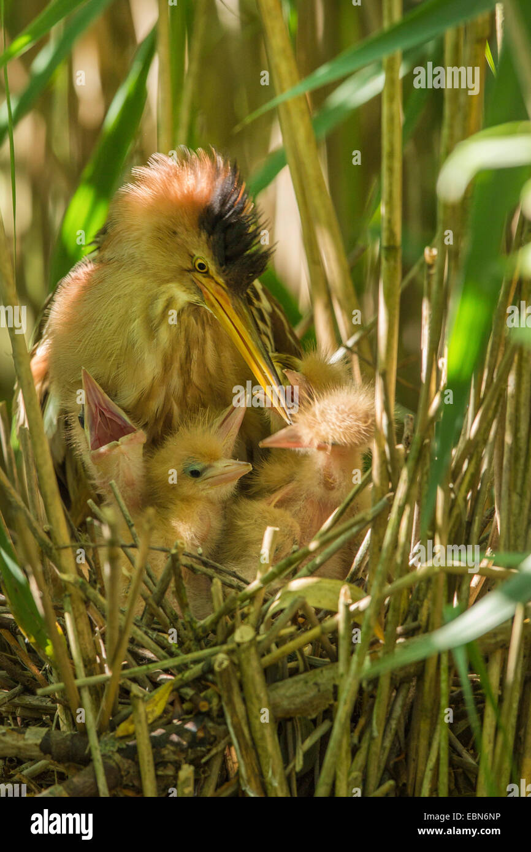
> How far do you reckon the sunlit leaf seen at 104,163 is from the dry stick seen at 373,603? I need it in cm. Tell me briefly.
It's about 20 centimetres.
> For this image, determine the depth of the dry stick seen at 373,603. I need it in cm. Tell me briefly.
The depth is 34 centimetres.
> Depth of the sunlit leaf seen at 104,163 from the viewer? I need it in cm. Tell me briefly.
Roughly 47 centimetres.
